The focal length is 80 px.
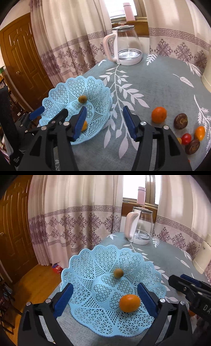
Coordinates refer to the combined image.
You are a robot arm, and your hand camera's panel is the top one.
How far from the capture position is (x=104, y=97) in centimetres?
22.1

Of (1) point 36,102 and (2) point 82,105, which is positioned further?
(1) point 36,102

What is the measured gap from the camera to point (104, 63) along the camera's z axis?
0.432 metres

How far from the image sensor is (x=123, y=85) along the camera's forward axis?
0.278 m

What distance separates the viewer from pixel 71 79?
268mm

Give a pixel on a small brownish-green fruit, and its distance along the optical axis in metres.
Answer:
(82, 99), 0.243 metres

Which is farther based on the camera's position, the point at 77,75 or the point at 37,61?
the point at 37,61

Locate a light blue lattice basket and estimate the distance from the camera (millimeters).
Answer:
(62, 91), 260 millimeters

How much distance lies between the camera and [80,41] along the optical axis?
619 millimetres

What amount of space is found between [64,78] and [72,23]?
2.907ft

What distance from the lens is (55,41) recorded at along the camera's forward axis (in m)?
0.854

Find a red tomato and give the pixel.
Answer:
(186, 139)

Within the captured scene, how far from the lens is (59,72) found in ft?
4.250

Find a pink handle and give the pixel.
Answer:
(105, 44)

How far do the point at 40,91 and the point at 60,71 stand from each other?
31.99 inches

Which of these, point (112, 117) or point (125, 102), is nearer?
point (112, 117)

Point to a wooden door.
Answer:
(22,55)

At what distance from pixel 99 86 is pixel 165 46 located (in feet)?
1.626

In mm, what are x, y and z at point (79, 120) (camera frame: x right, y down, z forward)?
(-31, 41, 86)

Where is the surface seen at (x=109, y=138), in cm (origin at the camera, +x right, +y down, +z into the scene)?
(1.1, 12.2, 15.8)

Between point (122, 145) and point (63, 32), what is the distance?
1095 mm

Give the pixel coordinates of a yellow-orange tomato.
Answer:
(200, 133)

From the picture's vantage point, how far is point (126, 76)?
312 millimetres
